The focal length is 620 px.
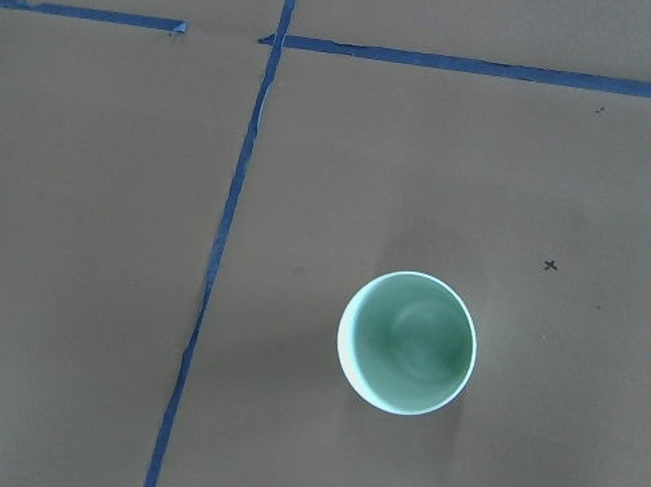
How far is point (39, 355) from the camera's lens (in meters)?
0.520

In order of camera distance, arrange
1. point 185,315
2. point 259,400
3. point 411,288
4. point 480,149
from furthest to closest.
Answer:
point 185,315 → point 259,400 → point 480,149 → point 411,288

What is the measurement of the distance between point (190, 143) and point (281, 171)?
0.281 feet

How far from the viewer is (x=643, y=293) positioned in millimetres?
377

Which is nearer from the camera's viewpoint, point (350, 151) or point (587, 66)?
point (587, 66)

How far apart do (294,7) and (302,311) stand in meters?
0.238

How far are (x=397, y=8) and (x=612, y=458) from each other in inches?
13.14

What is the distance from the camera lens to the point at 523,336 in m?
0.397

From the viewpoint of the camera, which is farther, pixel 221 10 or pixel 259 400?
pixel 221 10

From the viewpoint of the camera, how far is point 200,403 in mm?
465

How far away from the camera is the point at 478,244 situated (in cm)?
41.3

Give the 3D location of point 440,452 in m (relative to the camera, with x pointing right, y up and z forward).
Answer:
(0.074, -0.135, 0.405)

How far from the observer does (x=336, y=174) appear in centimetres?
45.3

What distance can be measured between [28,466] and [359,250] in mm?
326

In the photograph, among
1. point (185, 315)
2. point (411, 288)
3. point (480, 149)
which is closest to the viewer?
point (411, 288)

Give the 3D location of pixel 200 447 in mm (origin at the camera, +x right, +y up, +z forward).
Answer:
(-92, -150, 460)

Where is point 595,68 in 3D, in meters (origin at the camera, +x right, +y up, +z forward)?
(0.177, 0.114, 0.402)

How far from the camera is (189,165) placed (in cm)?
49.5

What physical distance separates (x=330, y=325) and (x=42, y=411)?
25.9 cm

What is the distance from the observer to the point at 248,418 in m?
0.451

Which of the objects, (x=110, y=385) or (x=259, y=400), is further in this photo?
(x=110, y=385)

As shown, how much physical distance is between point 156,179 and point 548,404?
13.24 inches

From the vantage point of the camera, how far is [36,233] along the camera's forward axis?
537 mm
